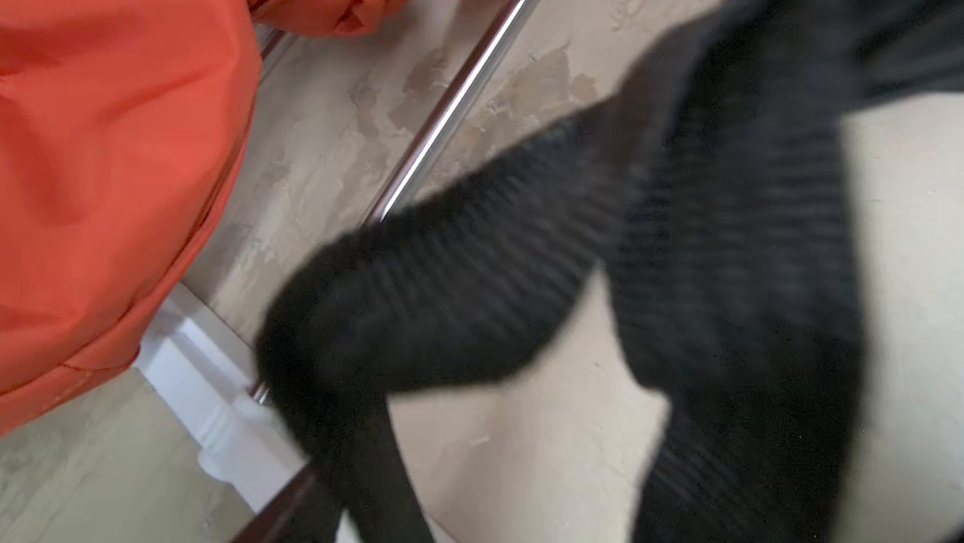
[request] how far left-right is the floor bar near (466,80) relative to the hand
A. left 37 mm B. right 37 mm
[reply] A
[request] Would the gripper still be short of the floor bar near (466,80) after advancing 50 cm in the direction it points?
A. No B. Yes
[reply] A
